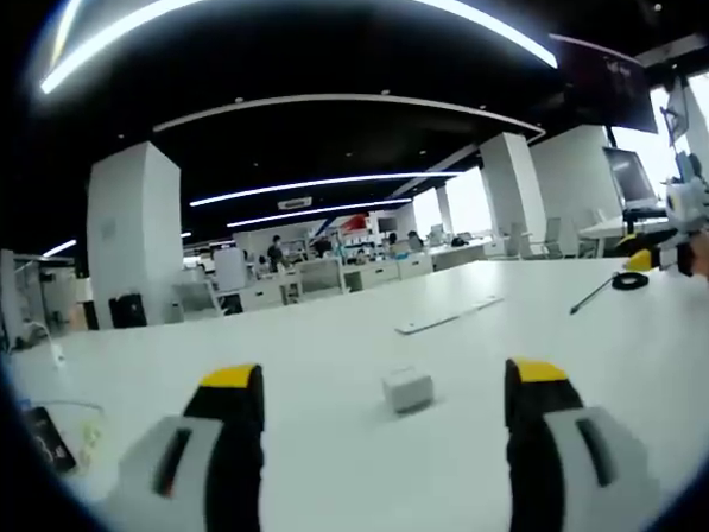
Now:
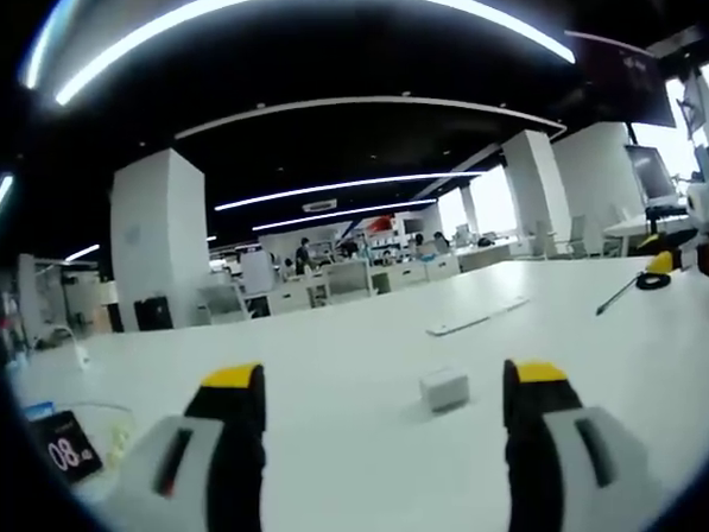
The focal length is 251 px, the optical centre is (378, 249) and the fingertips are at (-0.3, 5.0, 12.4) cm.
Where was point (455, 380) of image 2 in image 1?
[418, 380]
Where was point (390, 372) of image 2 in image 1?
[355, 371]
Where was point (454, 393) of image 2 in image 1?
[418, 394]
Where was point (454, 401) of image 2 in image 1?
[418, 402]
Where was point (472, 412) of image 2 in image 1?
[438, 413]
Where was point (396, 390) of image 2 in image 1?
[361, 389]
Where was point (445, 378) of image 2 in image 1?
[409, 378]
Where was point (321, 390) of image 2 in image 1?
[287, 388]
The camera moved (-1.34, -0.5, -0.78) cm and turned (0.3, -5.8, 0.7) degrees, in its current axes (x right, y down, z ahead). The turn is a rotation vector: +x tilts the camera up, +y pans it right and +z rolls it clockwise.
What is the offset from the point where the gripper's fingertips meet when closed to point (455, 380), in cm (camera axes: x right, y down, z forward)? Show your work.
Same point in image 1: (418, 380)
Lens distortion: too large to triangulate
Depth by eye ≈ 22.9 cm
Right of the camera ≈ 8.1 cm
Down from the camera ≈ 13.8 cm
Offset = (right, down, depth) − fingertips = (8.1, 13.8, 22.9) − (-0.3, 5.0, 12.4) = (8.4, 8.8, 10.5) cm
Would closing now pinch that exact spot? no
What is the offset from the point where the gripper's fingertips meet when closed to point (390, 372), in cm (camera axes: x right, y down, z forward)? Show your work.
Same point in image 1: (355, 371)
Lens distortion: small
Corrected for the turn = (355, 371) rotated by (-0.3, 5.8, -0.7) degrees = (382, 372)
Shift in x = 382 − 390 = -8 px, too small to triangulate
Depth by eye ≈ 35.0 cm
Right of the camera ≈ 1.8 cm
Down from the camera ≈ 18.8 cm
Offset = (right, down, depth) − fingertips = (1.8, 18.8, 35.0) − (-0.3, 5.0, 12.4) = (2.1, 13.8, 22.6) cm
Would closing now pinch that exact spot? no
